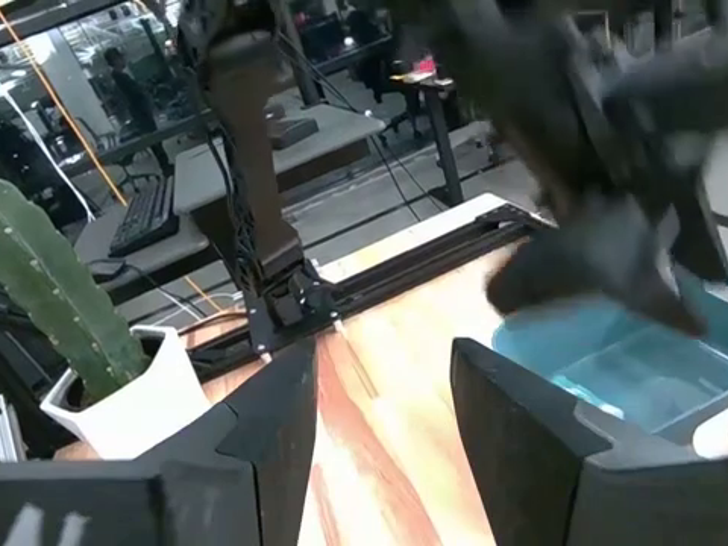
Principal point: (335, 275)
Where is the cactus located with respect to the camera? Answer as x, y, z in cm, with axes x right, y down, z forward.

(-28.1, -1.5, 43.1)

